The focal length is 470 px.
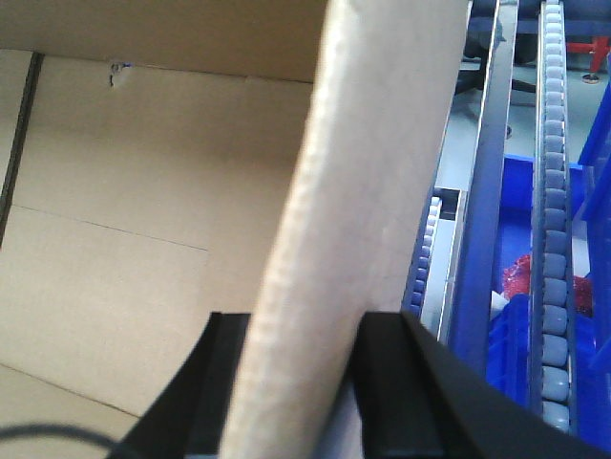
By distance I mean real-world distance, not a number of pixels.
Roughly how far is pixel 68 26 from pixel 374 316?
1.020 feet

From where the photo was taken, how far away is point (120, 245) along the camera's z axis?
0.374 metres

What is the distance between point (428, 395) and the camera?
0.268 feet

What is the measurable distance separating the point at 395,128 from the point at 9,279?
0.412 meters

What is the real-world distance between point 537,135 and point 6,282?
65.1 centimetres

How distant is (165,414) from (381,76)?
0.228ft

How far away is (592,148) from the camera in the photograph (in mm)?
562

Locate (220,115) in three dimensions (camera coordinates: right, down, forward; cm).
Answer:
(-6.3, -7.4, 35.6)

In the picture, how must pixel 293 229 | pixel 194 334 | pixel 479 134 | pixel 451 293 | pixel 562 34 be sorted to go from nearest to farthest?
pixel 293 229
pixel 194 334
pixel 451 293
pixel 479 134
pixel 562 34

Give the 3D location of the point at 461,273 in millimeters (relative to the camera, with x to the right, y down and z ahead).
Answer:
(166, 64, 487)

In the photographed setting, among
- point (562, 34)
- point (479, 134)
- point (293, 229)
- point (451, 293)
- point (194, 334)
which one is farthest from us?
point (562, 34)

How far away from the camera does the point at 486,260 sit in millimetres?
486

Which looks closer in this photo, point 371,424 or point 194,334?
point 371,424

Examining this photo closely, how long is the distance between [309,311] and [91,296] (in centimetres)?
35.5

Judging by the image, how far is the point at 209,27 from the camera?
0.276 meters

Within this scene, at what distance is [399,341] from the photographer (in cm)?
9.7

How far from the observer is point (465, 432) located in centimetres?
6.5

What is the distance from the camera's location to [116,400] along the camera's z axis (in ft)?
1.144

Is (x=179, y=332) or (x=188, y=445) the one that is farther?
(x=179, y=332)

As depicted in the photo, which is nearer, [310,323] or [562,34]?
[310,323]

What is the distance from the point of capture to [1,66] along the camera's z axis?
42.0cm

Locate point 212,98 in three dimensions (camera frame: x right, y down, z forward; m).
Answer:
(-0.069, -0.088, 0.360)

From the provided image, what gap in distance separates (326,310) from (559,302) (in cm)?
50.8
